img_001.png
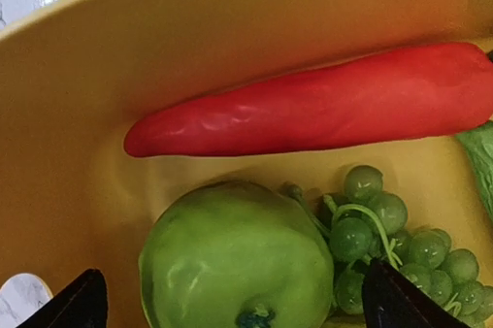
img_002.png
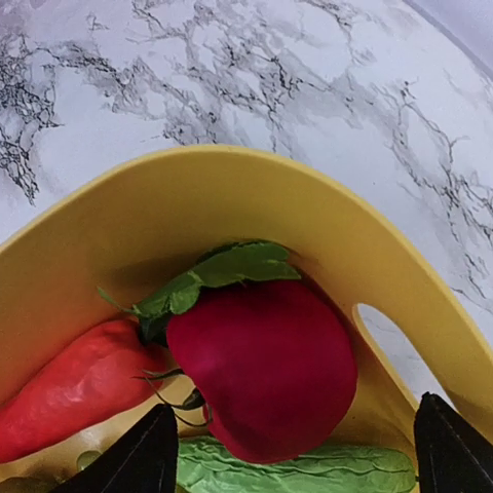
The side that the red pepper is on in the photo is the left.
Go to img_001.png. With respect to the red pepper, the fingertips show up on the left side of the frame.
